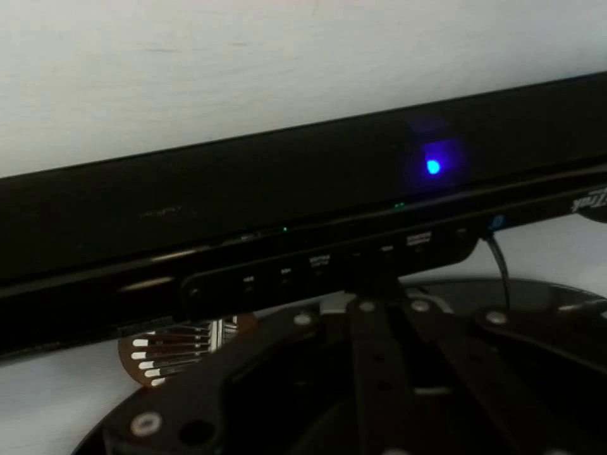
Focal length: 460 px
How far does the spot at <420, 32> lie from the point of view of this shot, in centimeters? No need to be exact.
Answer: roughly 24 centimeters
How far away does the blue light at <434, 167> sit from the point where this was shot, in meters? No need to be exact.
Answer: roughly 0.18 meters
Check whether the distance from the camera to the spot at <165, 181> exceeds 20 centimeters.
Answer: nope
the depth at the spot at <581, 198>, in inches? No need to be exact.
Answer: roughly 7 inches
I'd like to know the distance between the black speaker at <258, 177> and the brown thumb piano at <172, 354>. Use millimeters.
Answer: roughly 108 millimeters
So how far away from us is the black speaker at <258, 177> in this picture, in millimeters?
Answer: roughly 170 millimeters
